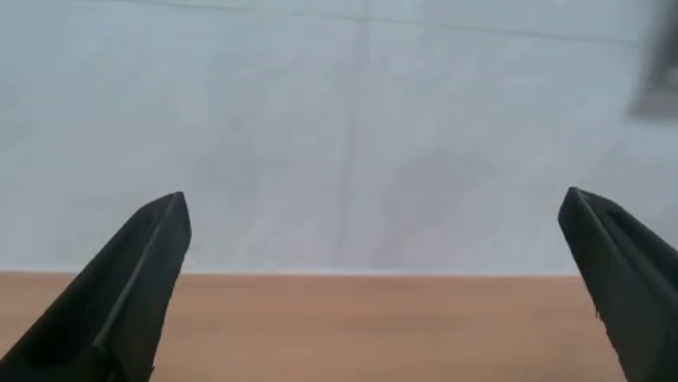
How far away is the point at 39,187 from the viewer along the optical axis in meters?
0.716

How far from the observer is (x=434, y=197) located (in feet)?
2.683

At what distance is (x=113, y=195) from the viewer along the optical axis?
29.05 inches

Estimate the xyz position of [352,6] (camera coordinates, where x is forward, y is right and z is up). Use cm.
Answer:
(66.8, 1.8, 23.8)

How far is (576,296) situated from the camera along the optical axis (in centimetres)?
87.9

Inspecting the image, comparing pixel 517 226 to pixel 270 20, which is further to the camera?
pixel 517 226

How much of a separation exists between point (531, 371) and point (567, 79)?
0.436 meters

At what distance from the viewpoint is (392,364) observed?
664mm

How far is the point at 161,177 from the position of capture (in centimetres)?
73.4

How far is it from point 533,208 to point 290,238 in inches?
16.52

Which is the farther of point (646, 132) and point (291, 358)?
point (646, 132)

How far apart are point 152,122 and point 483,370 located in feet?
1.884

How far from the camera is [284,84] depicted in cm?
69.9

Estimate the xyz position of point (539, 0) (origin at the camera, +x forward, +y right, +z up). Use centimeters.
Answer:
(69.9, 27.6, 26.0)

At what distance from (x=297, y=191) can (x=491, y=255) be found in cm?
37.6

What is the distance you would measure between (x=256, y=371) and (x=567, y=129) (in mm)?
598

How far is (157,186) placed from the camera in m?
0.726

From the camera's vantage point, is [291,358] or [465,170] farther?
[465,170]

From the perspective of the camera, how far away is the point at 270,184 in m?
0.766

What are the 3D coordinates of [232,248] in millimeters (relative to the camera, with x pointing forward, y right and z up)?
(810, -171, -94)

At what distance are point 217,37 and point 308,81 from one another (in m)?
0.131
